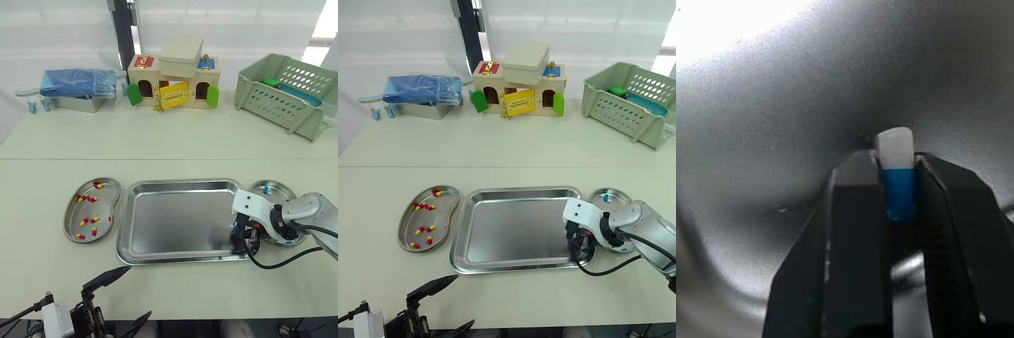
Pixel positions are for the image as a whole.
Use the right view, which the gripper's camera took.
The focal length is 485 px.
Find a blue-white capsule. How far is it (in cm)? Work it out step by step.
Pixel: (896, 167)
Edges: (892, 128), (907, 219)
Size in pixels = √((907 - 892)² + (219 - 128)²) = 92 px
Physical size ≈ 2.0 cm
Distance from the camera = focal length · physical size / size in pixels = 485 · 2.0 / 92 = 10.5 cm
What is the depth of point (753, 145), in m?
0.105
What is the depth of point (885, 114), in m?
0.110
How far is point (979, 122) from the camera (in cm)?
11.1
